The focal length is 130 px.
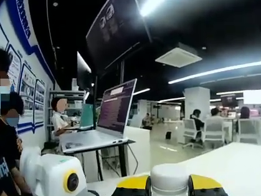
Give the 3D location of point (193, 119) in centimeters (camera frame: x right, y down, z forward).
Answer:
(158.6, 52.8, 300.6)

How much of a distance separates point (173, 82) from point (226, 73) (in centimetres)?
206.4

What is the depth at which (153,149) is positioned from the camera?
10.772ft

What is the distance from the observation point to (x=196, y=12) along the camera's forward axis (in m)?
1.78

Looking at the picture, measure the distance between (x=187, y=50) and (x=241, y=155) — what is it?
115.94 inches

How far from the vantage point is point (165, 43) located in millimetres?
3005

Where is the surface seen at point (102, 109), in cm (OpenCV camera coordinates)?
(-16.4, 5.8, 75.4)

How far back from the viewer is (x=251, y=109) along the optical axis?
6.842 ft

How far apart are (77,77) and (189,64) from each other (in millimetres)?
3355

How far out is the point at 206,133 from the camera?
2487mm

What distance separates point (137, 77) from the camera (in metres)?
5.37

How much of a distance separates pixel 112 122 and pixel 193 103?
4470 millimetres

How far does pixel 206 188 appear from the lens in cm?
6.4

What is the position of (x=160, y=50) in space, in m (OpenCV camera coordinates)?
(0.752, -1.305, 3.353)

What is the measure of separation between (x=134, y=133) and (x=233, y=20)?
2.64 meters

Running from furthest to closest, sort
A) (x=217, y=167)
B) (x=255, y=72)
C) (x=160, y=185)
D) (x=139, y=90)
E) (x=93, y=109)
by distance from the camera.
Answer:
(x=139, y=90) → (x=255, y=72) → (x=93, y=109) → (x=217, y=167) → (x=160, y=185)

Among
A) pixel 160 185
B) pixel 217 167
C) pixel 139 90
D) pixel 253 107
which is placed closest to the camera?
pixel 160 185

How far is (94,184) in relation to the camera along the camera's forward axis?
377mm

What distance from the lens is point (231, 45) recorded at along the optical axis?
2.29 metres

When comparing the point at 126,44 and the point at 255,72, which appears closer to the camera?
the point at 126,44

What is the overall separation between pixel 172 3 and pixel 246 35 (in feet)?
5.55

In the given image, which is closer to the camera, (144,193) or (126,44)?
(144,193)

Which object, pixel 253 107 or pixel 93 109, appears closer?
pixel 93 109
